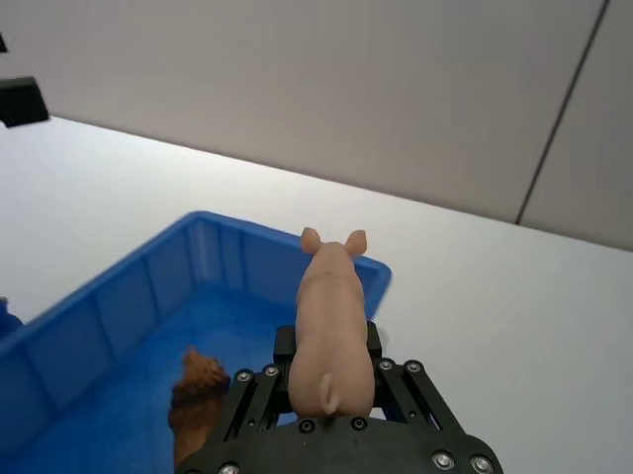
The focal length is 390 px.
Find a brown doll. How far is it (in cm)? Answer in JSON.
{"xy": [330, 382], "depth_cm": 11.9}
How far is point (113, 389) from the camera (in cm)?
26.6
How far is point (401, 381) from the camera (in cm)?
13.3
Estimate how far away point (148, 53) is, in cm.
58.0
